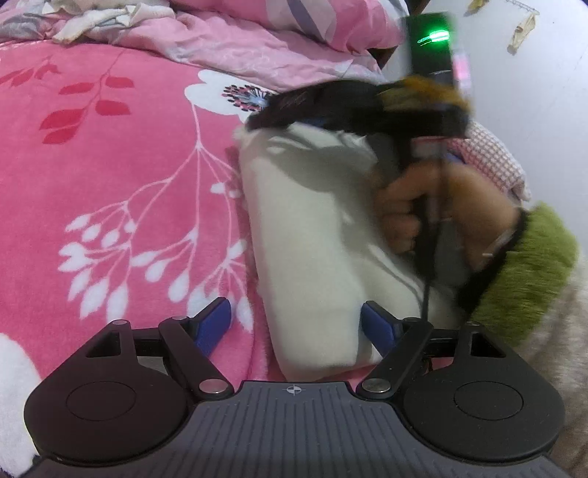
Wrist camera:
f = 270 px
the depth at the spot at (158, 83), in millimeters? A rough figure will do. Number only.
312
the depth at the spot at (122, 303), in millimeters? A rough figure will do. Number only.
118
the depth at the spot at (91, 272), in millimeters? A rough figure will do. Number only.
118
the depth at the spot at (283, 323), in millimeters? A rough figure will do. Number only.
138
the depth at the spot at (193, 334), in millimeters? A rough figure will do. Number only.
100
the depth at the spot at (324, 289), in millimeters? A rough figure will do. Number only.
144
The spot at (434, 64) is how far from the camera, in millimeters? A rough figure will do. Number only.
127
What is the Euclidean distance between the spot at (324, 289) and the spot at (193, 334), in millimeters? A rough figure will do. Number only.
72
